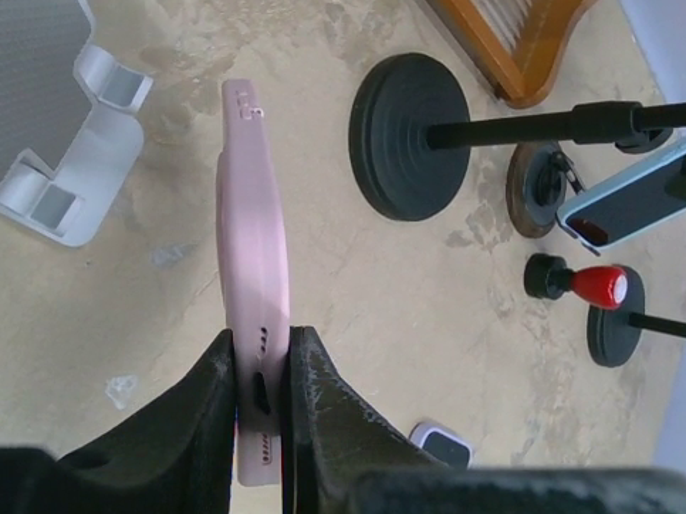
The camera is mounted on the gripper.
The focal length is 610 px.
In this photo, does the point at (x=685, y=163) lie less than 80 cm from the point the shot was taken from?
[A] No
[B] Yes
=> [B]
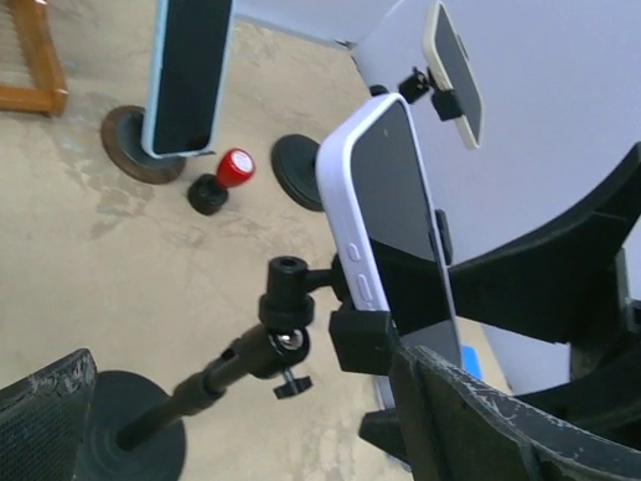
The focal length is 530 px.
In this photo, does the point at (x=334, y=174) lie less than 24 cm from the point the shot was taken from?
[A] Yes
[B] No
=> [A]
